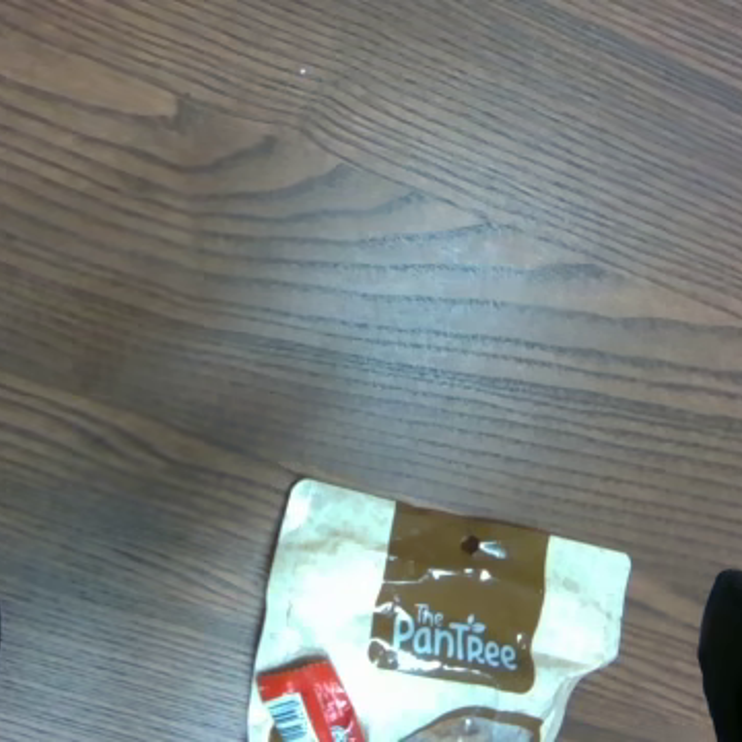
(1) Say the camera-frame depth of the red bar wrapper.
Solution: 28.4 centimetres
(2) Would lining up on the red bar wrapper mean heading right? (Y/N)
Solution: N
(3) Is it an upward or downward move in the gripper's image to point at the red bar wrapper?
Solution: Down
